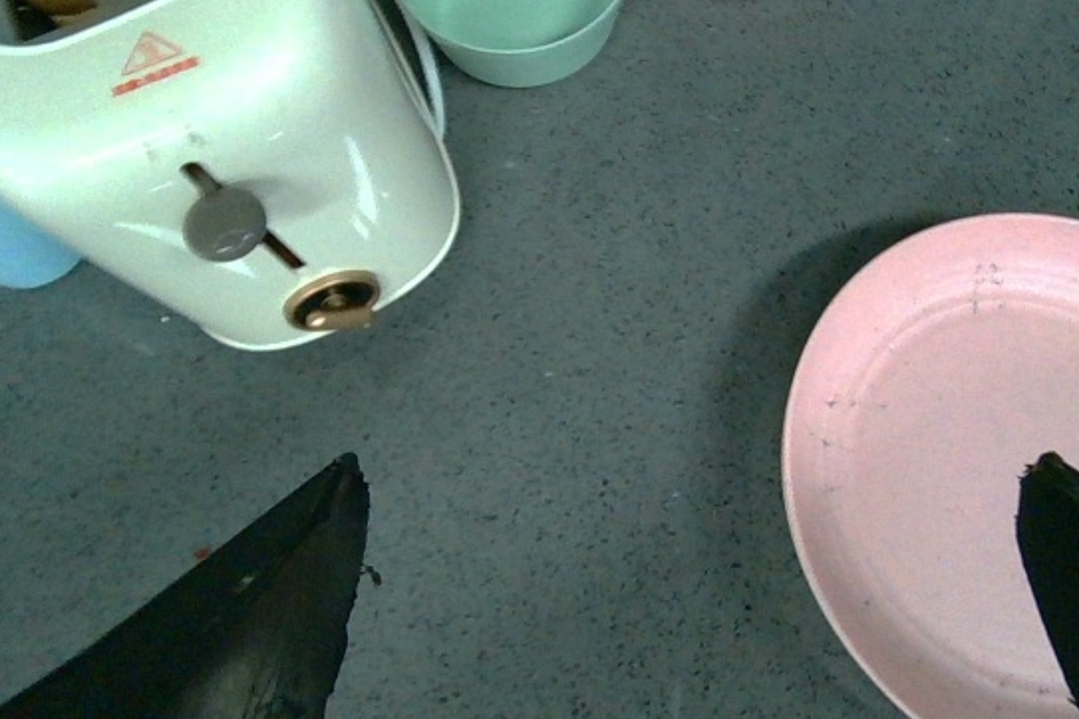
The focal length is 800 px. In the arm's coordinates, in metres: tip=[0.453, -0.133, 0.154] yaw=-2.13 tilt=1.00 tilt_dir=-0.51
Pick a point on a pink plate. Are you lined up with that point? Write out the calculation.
Pink plate: at (976, 406)
Spot straight below the gripper: (675, 644)
Gap right in the picture ≈ 0.132 m
Gap up in the picture ≈ 0.096 m
Picture right, in the arm's axes = (cos(yaw), sin(yaw)) = (cos(-2.13), sin(-2.13)) = (-0.531, -0.848)
Picture up, in the arm's axes = (-sin(yaw), cos(yaw)) = (0.848, -0.531)
Move = gap right × picture right + gap up × picture up = 0.132 × (-0.531, -0.848) + 0.096 × (0.848, -0.531) = (0.011, -0.163) m
Target = tip + move = (0.453, -0.133) + (0.011, -0.163) = (0.464, -0.296) m
Length of the move = √(0.011² + (-0.163)²) = 0.163 m
Lined up (within 0.02 m)? 0.163 ≥ 0.02, so no
